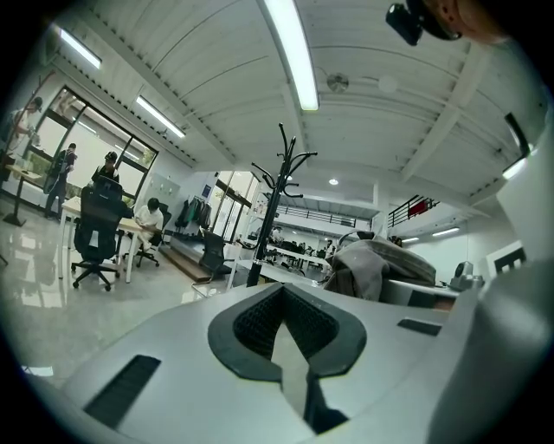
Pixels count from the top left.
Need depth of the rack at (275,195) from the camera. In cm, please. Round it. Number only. 64
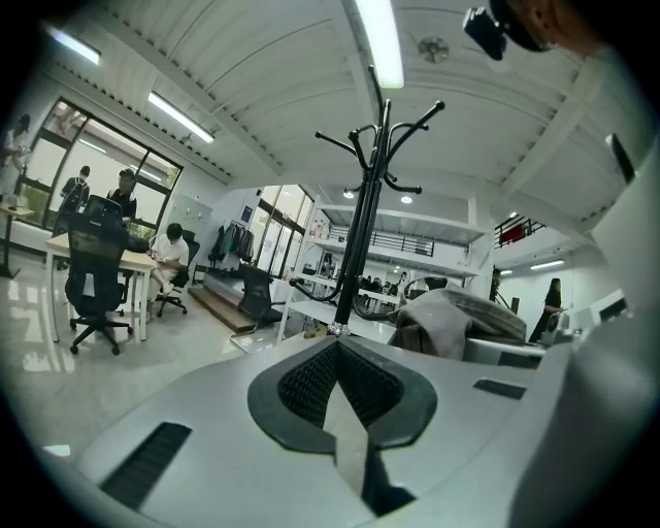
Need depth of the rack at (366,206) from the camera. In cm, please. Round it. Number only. 34
